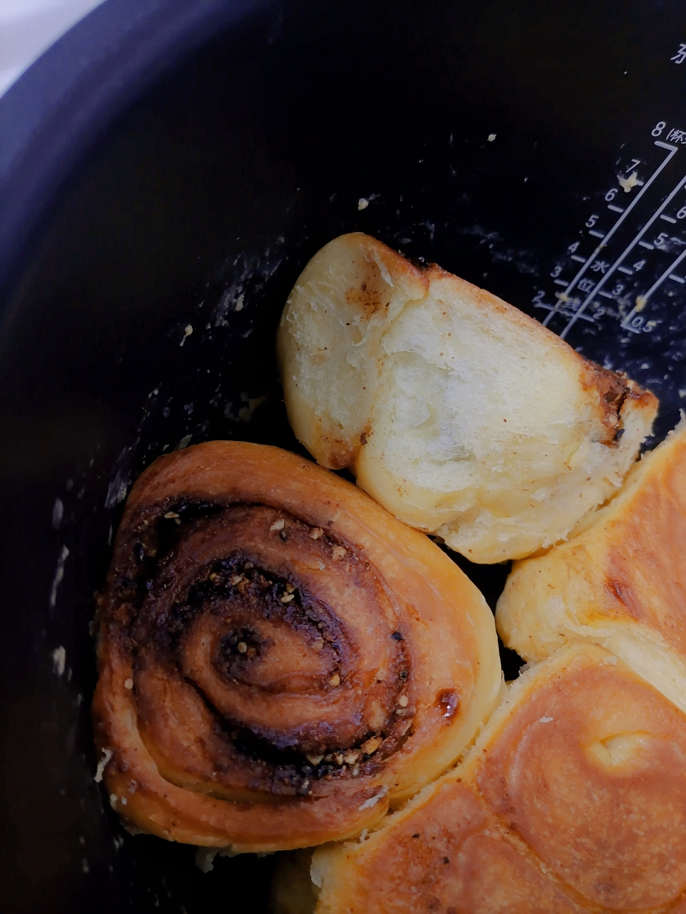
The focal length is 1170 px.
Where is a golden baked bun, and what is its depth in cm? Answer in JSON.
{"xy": [453, 403], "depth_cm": 22.9}
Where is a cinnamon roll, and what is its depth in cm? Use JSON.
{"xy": [277, 656], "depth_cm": 21.7}
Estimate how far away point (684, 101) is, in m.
0.235
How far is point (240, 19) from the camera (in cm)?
18.5
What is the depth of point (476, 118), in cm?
23.0
